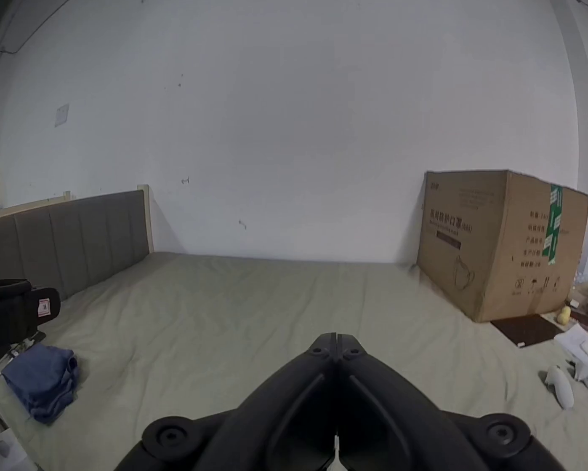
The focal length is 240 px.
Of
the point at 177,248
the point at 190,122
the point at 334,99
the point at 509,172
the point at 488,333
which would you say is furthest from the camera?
the point at 177,248

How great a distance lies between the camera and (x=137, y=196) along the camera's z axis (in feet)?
3.714

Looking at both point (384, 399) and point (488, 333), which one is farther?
point (488, 333)

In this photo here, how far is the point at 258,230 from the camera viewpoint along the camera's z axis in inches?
48.19

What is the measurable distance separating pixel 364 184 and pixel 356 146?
0.191 meters

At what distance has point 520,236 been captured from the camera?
0.496 meters

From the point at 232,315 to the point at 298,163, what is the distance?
2.495 feet

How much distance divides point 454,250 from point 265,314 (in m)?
0.723

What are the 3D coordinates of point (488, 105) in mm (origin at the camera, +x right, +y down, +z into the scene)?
(1031, -737, 882)

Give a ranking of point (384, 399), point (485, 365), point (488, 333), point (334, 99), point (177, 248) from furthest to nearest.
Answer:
point (177, 248) → point (334, 99) → point (488, 333) → point (485, 365) → point (384, 399)

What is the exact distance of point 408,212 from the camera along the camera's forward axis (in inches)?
44.04

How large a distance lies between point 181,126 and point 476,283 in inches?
59.90

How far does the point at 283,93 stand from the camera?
3.461 feet

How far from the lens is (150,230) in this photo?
128.6cm

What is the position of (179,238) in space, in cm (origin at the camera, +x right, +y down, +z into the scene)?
(-65.6, 1.5, 128.5)

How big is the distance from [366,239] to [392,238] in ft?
0.458

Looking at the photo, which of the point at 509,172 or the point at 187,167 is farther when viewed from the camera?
the point at 187,167

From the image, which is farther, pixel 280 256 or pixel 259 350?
pixel 280 256

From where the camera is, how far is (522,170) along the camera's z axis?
919 millimetres

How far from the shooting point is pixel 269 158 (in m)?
1.140

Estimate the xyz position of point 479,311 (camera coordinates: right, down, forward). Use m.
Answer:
(0.575, 0.246, 0.576)

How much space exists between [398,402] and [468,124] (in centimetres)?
139.9

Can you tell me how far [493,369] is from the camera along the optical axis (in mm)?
372
